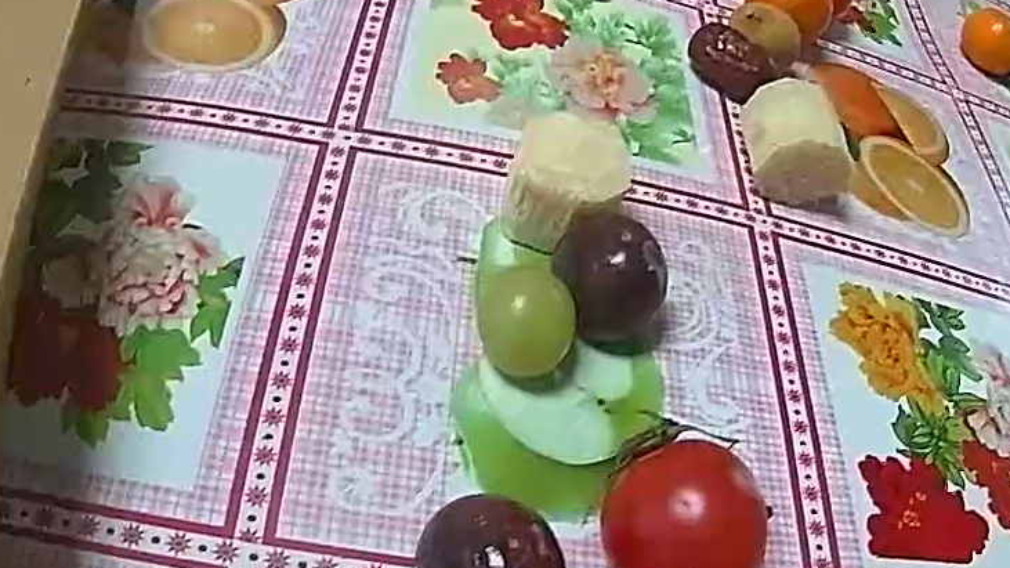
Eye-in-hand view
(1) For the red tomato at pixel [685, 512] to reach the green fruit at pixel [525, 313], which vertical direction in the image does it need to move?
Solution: up
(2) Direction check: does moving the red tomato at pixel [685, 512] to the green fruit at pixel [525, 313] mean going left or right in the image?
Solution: left
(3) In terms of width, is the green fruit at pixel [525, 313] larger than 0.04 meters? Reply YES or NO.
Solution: NO
